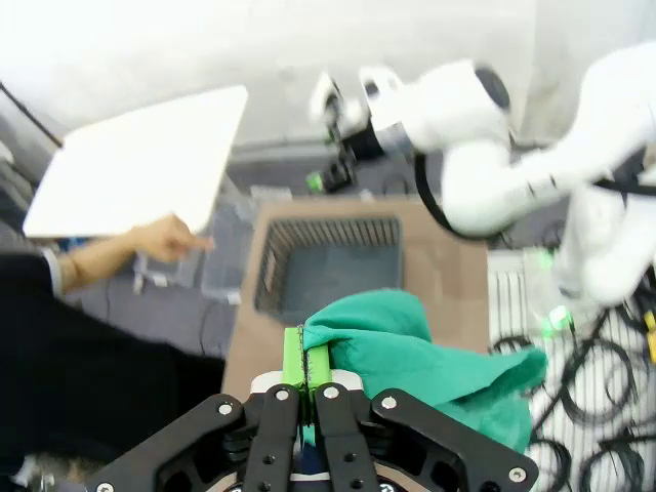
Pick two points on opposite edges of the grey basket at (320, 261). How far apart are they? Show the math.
Real span ≈ 32.2 cm
Opposite edges: (259, 273), (401, 269)
Span in the image = √((401 - 259)² + (273 - 269)²) = 142 px
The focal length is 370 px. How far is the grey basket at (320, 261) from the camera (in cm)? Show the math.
Distance = focal length · real span / span in the image = 370 · 32.2 / 142 = 83.9 cm
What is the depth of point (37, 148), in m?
2.428
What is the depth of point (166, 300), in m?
2.076
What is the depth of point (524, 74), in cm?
150.3
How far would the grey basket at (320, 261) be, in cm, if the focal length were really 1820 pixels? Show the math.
Distance = focal length · real span / span in the image = 1820 · 32.2 / 142 = 412.7 cm
